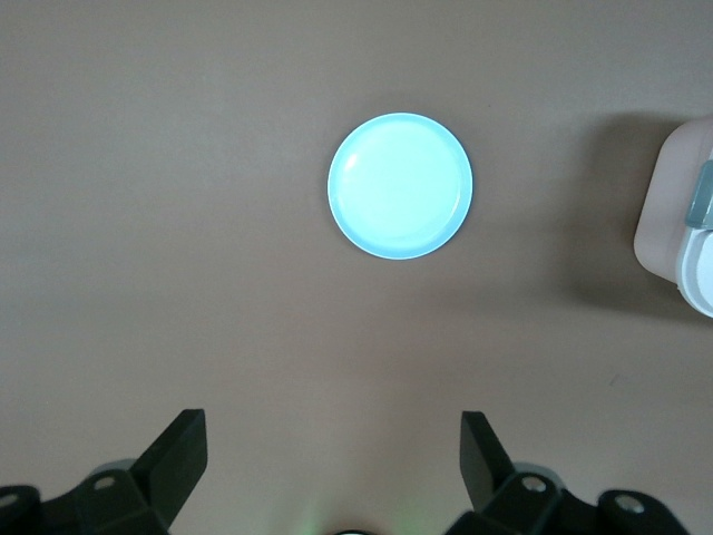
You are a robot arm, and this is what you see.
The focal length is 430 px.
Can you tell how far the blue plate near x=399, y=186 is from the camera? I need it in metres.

0.568

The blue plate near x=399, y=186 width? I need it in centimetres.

18.8

